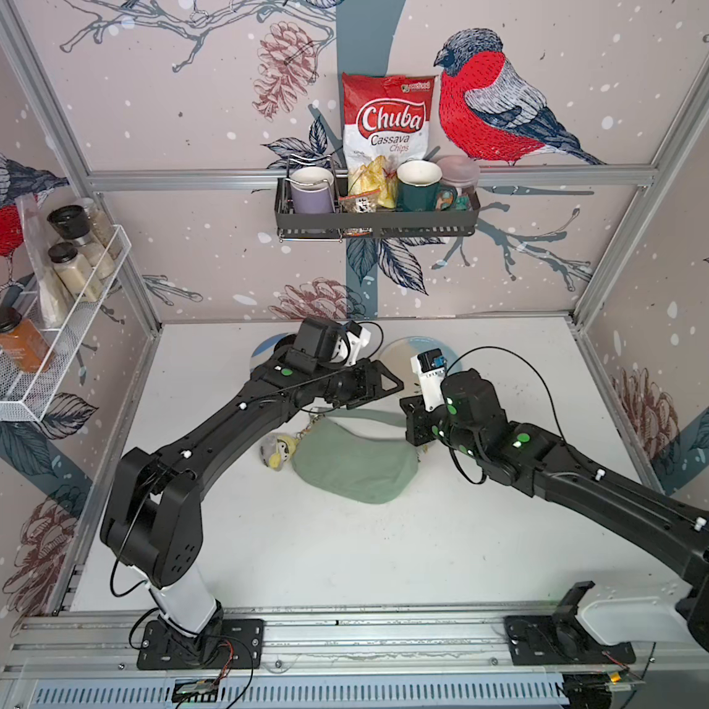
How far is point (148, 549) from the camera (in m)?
0.460
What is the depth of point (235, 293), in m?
1.224
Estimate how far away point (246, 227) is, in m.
1.078
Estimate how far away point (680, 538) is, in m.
0.441
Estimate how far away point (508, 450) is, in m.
0.571
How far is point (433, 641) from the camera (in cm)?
75.9
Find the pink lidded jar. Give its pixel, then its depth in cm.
(461, 174), 86.0 cm
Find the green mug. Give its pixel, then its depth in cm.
(420, 185), 81.2 cm
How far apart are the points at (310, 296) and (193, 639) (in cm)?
83.4
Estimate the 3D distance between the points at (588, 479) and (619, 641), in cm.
28.2
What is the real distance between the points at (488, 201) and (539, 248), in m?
0.216
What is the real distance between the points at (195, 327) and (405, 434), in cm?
76.1
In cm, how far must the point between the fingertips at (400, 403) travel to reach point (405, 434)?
9.0
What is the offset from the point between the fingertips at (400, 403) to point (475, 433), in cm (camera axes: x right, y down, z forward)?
7.3, 1.8, -20.9
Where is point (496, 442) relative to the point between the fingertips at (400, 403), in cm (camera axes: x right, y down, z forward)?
10.6, 3.4, -19.4
